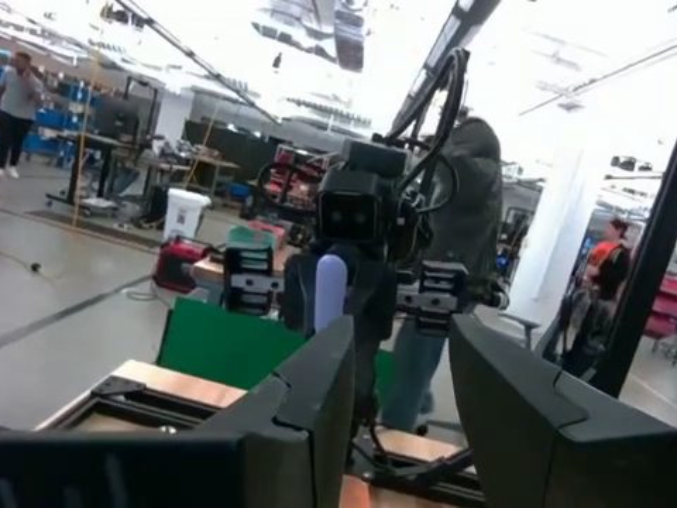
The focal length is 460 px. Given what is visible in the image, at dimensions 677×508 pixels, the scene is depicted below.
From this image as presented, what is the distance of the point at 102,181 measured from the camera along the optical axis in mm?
5411

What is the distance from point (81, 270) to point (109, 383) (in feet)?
12.087

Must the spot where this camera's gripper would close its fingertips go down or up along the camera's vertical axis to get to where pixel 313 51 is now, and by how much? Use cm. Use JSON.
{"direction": "up", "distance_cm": 229.1}

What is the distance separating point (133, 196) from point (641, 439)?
598.4 cm

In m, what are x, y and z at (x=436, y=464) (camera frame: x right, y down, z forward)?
(0.151, 0.323, 0.688)

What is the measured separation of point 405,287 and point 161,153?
18.340 feet

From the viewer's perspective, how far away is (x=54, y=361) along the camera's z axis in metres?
2.462

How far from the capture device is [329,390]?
2.69 inches

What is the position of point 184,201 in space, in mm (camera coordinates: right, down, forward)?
(-1635, -562, 4954)

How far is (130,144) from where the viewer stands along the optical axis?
535.8cm

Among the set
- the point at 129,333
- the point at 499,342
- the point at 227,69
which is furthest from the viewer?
the point at 227,69

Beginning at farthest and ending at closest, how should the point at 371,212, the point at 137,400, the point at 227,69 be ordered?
1. the point at 227,69
2. the point at 137,400
3. the point at 371,212

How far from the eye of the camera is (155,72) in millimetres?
5279

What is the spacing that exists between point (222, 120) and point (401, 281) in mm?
5419

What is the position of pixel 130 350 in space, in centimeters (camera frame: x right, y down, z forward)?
(-123.8, 57.7, 278.2)

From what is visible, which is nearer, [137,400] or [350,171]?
[350,171]

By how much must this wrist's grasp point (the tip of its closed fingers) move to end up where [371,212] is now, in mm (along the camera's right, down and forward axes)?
(10, -52, 246)

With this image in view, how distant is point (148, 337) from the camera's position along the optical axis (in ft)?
9.899

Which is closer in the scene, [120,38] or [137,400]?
[137,400]

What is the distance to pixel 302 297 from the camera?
338mm

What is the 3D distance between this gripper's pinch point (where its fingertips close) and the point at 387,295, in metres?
0.228

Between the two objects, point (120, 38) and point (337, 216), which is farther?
point (120, 38)

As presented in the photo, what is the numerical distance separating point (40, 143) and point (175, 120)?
65.53 inches

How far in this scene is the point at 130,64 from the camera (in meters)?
5.253

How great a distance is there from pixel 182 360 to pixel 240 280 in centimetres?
149.6

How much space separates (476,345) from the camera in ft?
0.279

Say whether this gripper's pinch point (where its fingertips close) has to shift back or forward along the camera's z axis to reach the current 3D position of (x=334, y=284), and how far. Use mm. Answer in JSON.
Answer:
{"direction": "forward", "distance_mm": 204}
